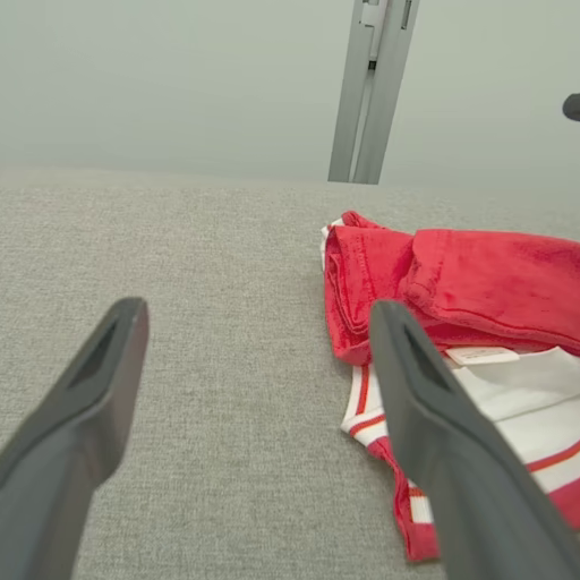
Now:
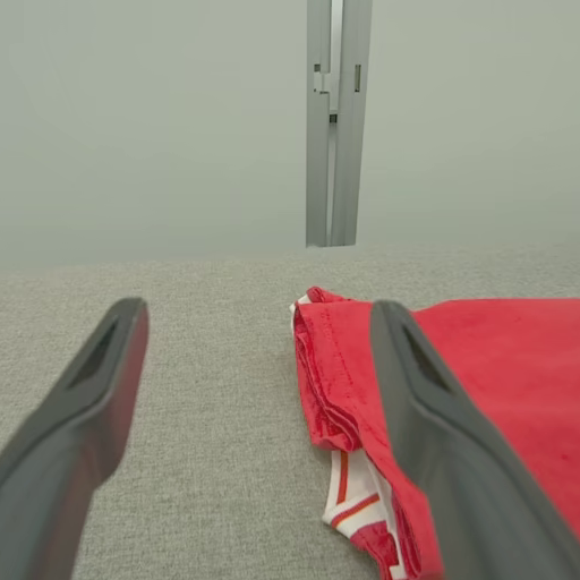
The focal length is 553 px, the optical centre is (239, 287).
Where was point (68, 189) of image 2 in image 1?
[94, 95]
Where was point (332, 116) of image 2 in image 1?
[371, 62]
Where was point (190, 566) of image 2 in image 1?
[209, 455]
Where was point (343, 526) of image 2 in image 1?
[361, 434]
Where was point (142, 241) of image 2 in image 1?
[163, 160]
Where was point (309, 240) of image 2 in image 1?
[332, 180]
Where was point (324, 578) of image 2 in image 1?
[338, 480]
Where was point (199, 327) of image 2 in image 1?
[227, 240]
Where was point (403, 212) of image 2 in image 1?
[431, 163]
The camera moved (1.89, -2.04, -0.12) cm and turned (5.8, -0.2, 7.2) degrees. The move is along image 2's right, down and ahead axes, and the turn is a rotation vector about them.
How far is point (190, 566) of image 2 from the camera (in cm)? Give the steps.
Same point in image 1: (209, 455)
Lens distortion: small
Without the rotation = (209, 455) rotated by (-5.8, 0.2, -7.2) degrees = (236, 521)
Parallax in x = 236 - 190 = 46 px
Pixels from centre = 236 - 239 = -3 px
Depth = (focal length * move right - pixels from centre * move ahead) / parallax = (553 * 1.89 - (-3) * (-0.12)) / 46 = (1045.17 - 0.36) / 46 = 1044.81 / 46 = 22.7 cm
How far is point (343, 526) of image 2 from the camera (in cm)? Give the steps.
Same point in image 1: (361, 434)
Lens distortion: small
Without the rotation = (361, 434) rotated by (-5.8, 0.2, -7.2) degrees = (389, 478)
Parallax in y = 478 - 526 = -48 px
Pixels from centre = 478 - 287 = 191 px
Depth = (focal length * move down - pixels from centre * move ahead) / parallax = (553 * (-2.04) - 191 * (-0.12)) / (-48) = (-1128.12 - (-22.92)) / (-48) = -1105.2 / (-48) = 23.0 cm
